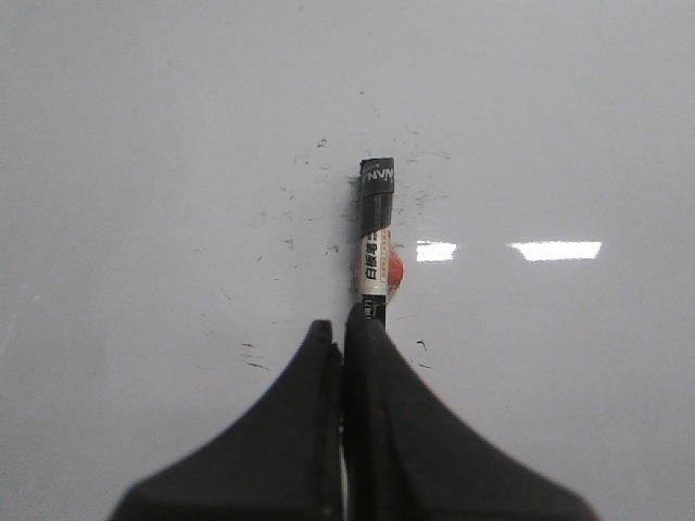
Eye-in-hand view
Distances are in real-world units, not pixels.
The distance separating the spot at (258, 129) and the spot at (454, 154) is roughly 0.126m.
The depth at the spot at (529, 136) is 0.339m.
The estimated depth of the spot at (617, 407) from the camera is 0.322m.
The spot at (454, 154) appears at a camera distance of 0.338m.
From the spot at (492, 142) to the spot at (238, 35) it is 0.178m.
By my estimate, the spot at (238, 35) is 0.347m from the camera.
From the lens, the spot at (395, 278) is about 0.322m away.
